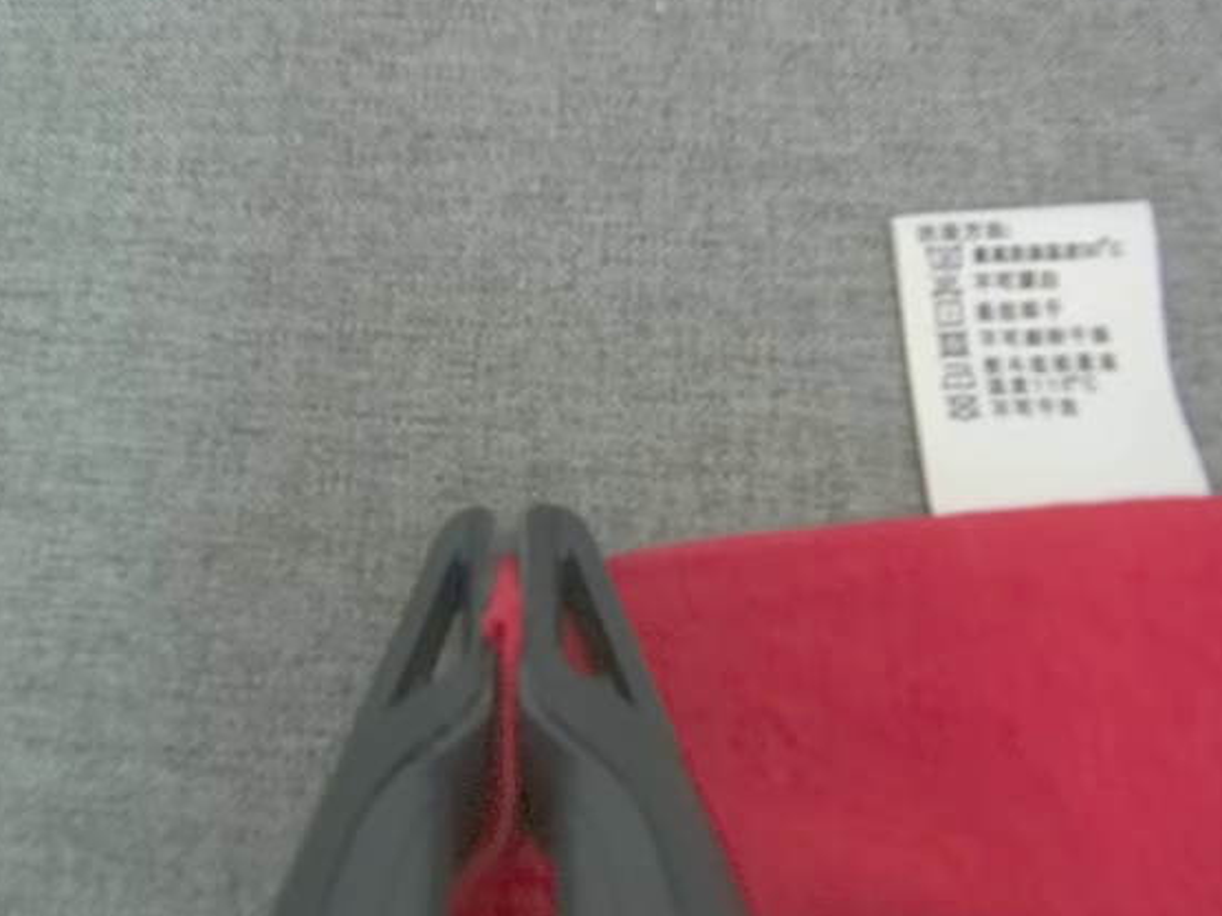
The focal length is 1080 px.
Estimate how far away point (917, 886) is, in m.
0.088
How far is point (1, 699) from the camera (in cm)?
10.0
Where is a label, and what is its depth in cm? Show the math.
Pixel: (1044, 355)
Opposite edges: (1037, 207), (1061, 502)
Apparent span = sqrt((1061 - 1037)**2 + (502 - 207)**2) = 296 px
Real span ~ 2.9 cm
Distance from the camera = focal length * real span / apparent span = 1080 * 2.9 / 296 = 10.6 cm
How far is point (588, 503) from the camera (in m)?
0.100
